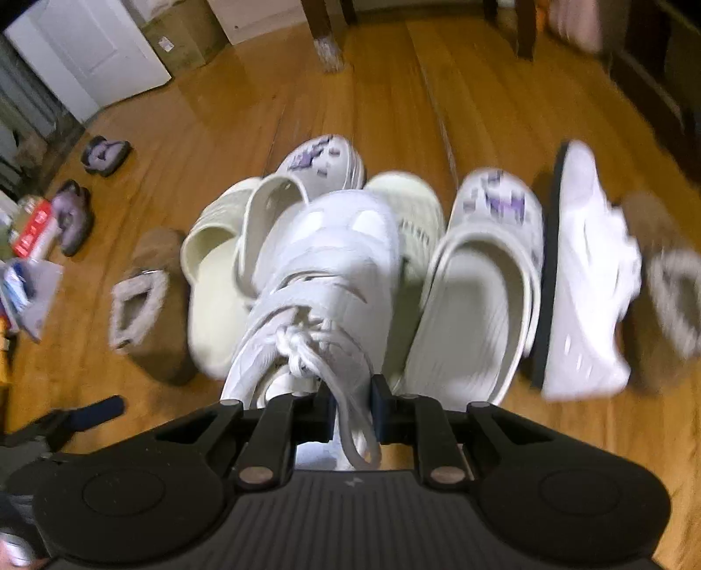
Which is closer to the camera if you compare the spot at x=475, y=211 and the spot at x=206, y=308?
spot at x=475, y=211
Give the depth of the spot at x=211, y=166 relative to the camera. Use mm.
514
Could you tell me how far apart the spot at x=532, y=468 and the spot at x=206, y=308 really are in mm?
364
